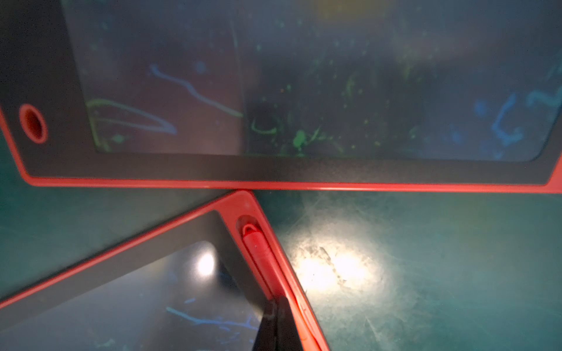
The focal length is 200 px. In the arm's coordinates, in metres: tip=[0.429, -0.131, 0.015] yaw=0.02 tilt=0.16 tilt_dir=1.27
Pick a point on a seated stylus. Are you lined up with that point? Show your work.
Seated stylus: at (258, 252)
Going straight down, the gripper lands at: (277, 301)
Error right in the image: about -0.007 m
Error up in the image: about 0.028 m
Image right, in the arm's axes = (cos(yaw), sin(yaw)) = (cos(0.02), sin(0.02)) = (1.000, 0.020)
Image up, in the arm's axes = (-sin(yaw), cos(yaw)) = (-0.020, 1.000)
Move = error right * image right + error up * image up = -0.007 * (1.000, 0.020) + 0.028 * (-0.020, 1.000) = (-0.008, 0.028) m
Goal = tip + move = (0.429, -0.131) + (-0.008, 0.028) = (0.421, -0.103) m
Length of the move = sqrt((-0.008)^2 + 0.028^2) = 0.029 m
Lined up (within 0.02 m)? 0.029 >= 0.02, so no
